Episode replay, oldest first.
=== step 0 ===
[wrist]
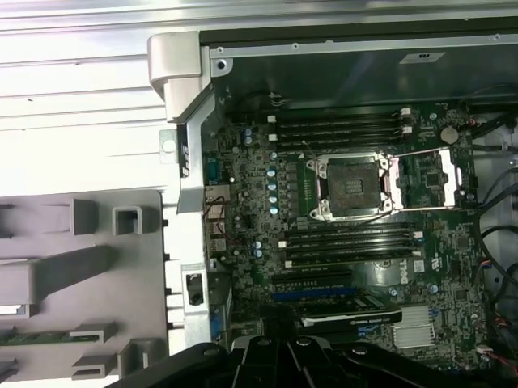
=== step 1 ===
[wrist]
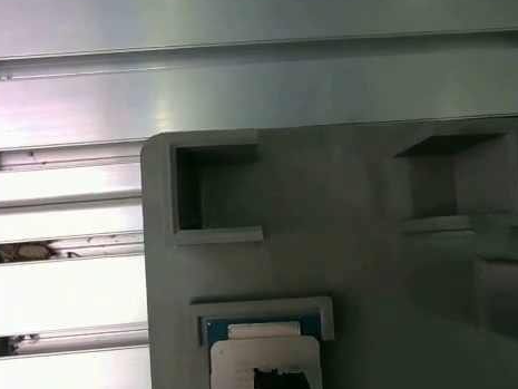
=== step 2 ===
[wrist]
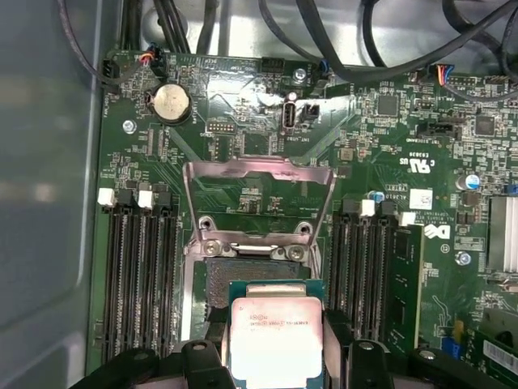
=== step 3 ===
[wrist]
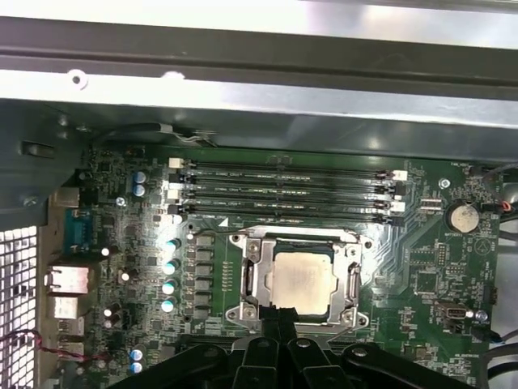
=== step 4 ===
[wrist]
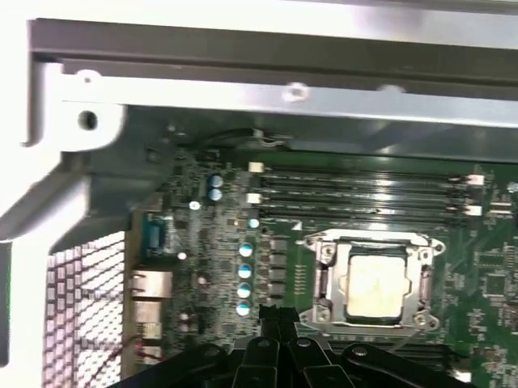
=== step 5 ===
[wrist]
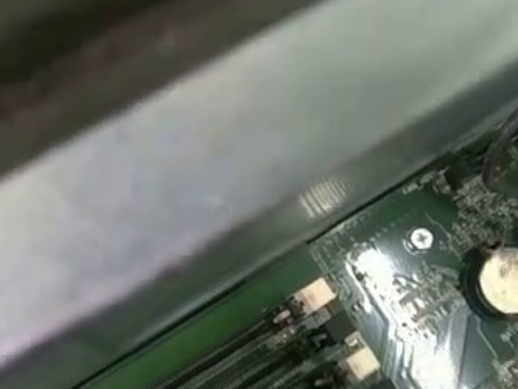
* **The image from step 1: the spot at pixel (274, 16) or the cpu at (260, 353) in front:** The cpu at (260, 353)
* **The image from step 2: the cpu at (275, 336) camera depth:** 0.14 meters
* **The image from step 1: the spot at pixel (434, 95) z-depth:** 0.20 meters
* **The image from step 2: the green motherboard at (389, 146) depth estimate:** 0.19 meters
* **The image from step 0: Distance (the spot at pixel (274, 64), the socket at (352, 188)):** 0.18 meters
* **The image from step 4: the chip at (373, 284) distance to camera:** 0.22 meters
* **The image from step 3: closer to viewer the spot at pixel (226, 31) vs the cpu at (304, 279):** The spot at pixel (226, 31)
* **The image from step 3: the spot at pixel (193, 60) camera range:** 0.08 meters
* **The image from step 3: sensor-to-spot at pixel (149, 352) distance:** 0.23 meters
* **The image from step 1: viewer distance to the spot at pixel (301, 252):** 0.19 meters
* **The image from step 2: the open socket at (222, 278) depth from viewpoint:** 0.18 meters
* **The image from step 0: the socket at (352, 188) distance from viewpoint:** 0.36 meters
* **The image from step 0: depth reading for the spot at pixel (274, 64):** 0.23 meters
